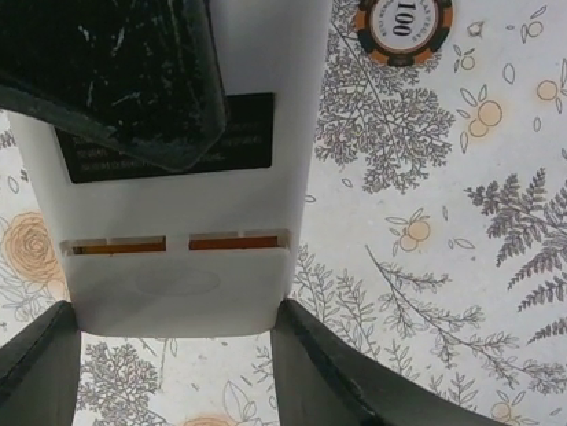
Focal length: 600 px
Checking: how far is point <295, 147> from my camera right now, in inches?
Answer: 4.2 inches.
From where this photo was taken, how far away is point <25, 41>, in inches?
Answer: 2.8 inches.
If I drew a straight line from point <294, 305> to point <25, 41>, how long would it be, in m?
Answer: 0.084 meters.
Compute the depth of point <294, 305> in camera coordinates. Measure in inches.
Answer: 5.3 inches.
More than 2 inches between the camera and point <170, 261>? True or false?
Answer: True.
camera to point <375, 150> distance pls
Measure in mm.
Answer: 286 millimeters.
